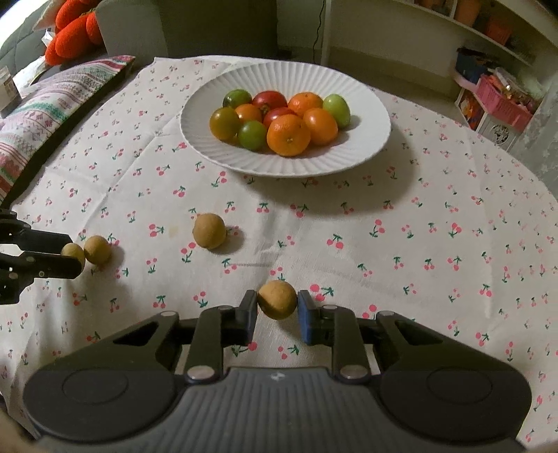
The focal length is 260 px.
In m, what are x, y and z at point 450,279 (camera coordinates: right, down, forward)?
(0.148, 0.037, 0.184)

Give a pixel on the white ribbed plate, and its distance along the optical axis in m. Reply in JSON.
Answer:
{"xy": [286, 167], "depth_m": 0.197}

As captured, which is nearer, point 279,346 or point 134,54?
point 279,346

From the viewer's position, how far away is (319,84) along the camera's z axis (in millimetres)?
277

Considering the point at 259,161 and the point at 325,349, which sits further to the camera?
the point at 259,161

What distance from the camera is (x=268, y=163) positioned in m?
0.207

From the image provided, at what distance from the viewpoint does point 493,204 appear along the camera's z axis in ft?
0.738

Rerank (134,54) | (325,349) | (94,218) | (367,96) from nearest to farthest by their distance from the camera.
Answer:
(325,349)
(94,218)
(367,96)
(134,54)

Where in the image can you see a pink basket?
(502,101)

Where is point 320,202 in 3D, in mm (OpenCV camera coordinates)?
(38, -30, 225)

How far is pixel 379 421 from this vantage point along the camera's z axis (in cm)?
3.9

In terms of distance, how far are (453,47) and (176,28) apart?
121.8cm

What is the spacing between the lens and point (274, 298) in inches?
5.23

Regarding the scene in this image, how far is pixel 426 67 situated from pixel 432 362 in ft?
4.651

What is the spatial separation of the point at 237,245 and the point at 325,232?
0.235ft

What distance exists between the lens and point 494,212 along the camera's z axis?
0.219 meters

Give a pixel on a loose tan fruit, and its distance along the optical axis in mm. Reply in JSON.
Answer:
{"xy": [209, 231], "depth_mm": 188}

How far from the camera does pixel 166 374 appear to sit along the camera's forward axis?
0.171 ft

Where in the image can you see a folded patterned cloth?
[45,115]

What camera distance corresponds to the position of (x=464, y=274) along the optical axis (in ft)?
0.610

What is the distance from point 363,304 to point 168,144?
0.260m
